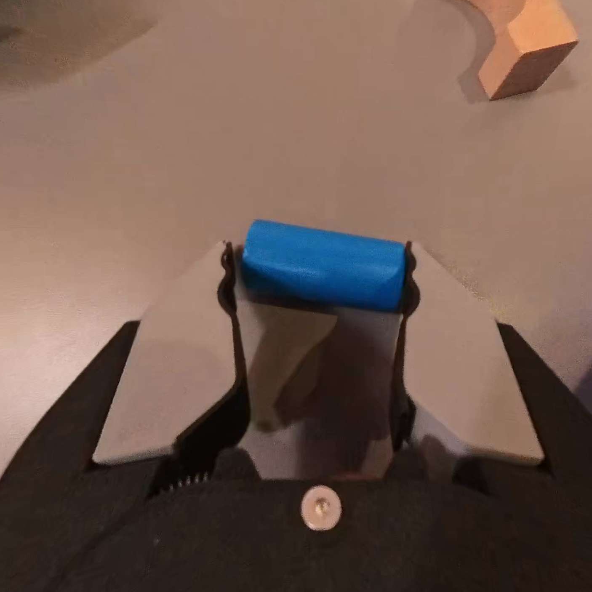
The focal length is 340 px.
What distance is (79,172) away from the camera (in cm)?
16.5

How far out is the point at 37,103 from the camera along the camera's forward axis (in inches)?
6.77

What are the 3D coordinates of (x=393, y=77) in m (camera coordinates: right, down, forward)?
(0.051, -0.114, 0.165)

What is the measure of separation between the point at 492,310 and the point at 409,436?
9.7 centimetres

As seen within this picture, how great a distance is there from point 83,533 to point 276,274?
0.288ft

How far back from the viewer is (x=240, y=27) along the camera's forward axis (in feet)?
0.573

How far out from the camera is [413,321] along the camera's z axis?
0.295 ft

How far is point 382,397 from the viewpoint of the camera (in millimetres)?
141

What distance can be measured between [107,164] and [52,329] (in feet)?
0.257

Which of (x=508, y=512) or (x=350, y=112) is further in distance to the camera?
(x=350, y=112)

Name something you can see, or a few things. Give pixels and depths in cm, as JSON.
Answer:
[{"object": "blue cylinder block", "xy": [320, 266], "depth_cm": 12.4}]

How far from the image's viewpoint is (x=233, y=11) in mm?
177

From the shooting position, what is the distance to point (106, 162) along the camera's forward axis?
0.165 meters

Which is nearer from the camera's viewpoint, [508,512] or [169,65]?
[508,512]

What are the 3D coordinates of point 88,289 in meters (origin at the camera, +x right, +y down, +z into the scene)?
(-0.089, -0.004, 0.155)

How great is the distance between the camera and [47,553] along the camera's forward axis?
5.4cm

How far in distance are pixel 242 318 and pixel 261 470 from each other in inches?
2.36
